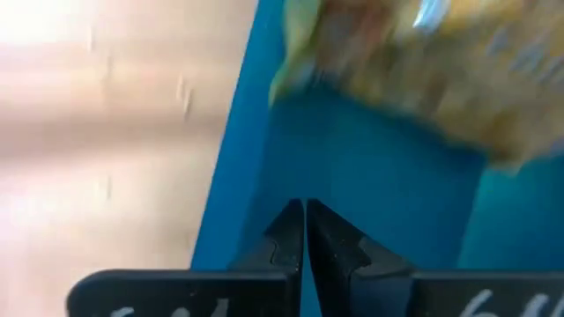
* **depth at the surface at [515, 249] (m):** 0.132
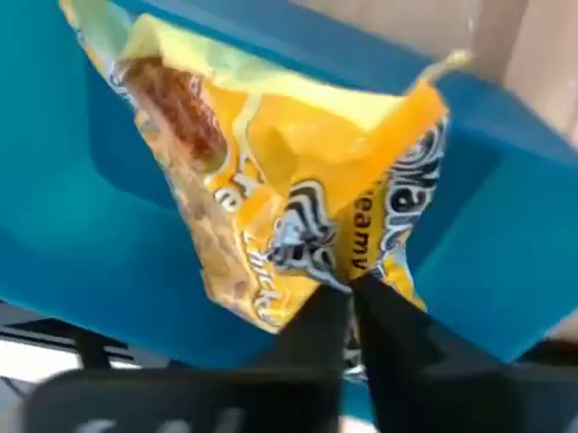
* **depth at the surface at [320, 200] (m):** 0.080
